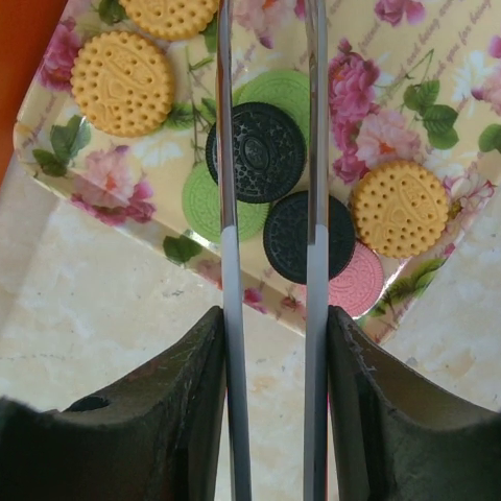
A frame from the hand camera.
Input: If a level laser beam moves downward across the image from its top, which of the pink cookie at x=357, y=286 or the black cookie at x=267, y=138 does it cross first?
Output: the black cookie
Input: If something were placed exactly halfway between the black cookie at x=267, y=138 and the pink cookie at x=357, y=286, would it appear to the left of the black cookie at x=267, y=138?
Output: no
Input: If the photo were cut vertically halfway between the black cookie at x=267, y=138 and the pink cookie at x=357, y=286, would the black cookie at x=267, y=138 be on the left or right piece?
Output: left
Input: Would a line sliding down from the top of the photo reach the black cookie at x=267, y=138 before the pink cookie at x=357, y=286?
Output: yes
